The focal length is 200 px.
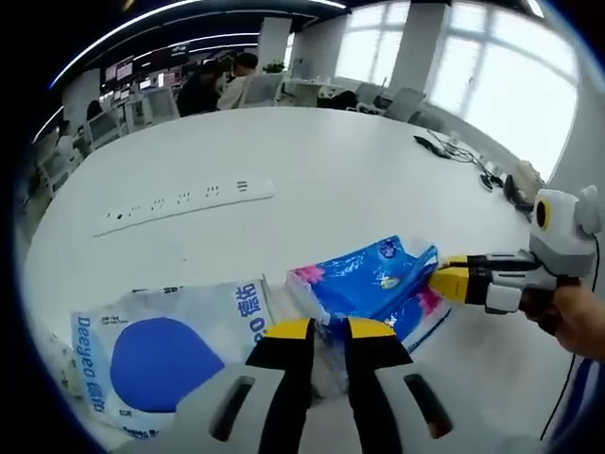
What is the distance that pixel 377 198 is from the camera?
285mm

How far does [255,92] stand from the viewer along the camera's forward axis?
134.9 cm

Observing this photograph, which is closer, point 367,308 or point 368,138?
point 367,308

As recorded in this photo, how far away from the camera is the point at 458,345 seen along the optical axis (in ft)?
0.456

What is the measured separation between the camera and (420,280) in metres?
0.159

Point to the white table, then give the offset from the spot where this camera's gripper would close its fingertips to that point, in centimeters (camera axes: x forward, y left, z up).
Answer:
[321,161], offset (21.5, -0.2, 17.8)

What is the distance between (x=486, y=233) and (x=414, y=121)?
164.0 centimetres

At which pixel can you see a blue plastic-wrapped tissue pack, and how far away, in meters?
(373, 279), 0.163 meters

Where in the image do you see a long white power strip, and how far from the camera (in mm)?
[184,200], 214 mm

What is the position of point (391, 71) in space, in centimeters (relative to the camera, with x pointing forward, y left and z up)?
(206.1, -100.8, 235.0)

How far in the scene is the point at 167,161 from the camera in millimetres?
282

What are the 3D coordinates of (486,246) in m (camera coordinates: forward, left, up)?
(0.259, -0.283, -0.022)

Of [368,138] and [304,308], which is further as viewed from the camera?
[368,138]

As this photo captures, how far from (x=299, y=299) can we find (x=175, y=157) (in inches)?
14.42

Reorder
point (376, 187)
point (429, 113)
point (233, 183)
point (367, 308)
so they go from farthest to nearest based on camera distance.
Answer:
point (429, 113) > point (376, 187) > point (233, 183) > point (367, 308)

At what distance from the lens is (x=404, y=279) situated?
0.508ft

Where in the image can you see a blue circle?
[161, 355]

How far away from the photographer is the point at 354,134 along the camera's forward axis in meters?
0.499

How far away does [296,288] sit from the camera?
0.150 metres

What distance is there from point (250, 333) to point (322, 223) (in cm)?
14.3

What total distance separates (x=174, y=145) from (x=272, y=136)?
0.241 metres
